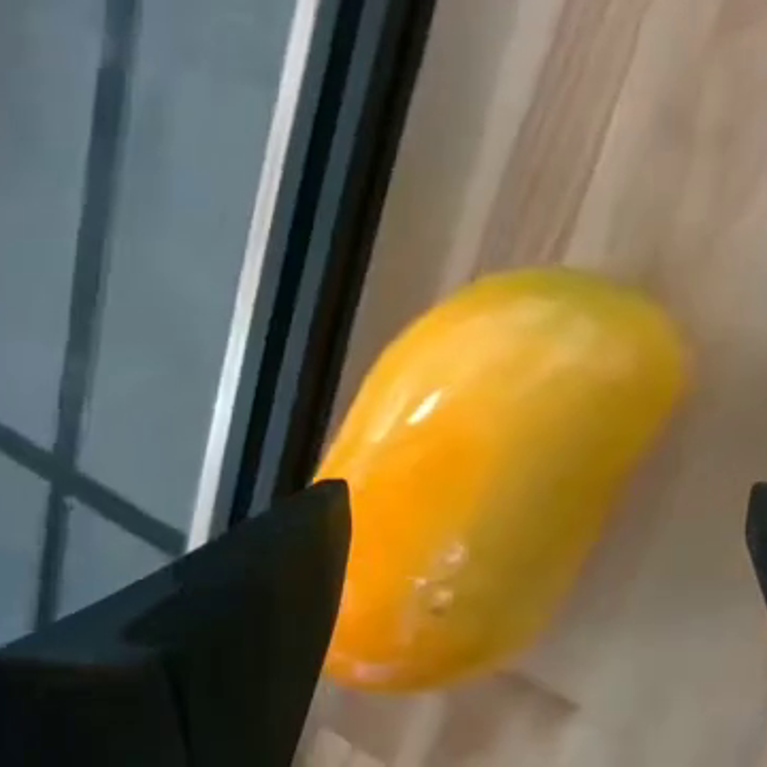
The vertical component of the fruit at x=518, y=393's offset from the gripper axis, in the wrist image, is 1.0cm up.
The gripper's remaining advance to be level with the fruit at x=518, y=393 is 2.5cm.
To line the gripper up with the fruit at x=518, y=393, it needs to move 0.5cm left.
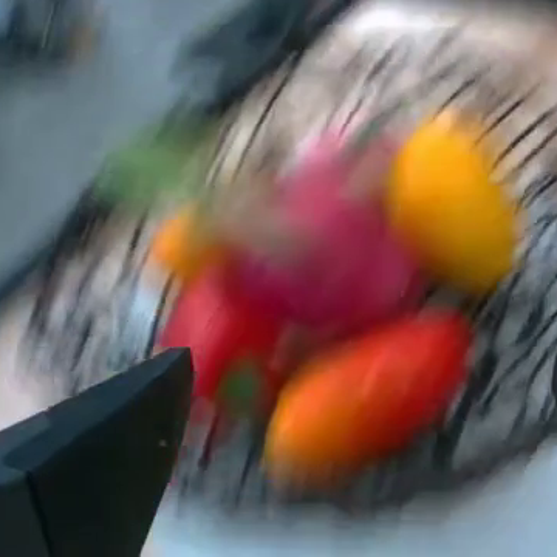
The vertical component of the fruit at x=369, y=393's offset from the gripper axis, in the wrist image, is 8.0cm down.
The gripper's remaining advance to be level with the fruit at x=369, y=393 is 11.7cm.
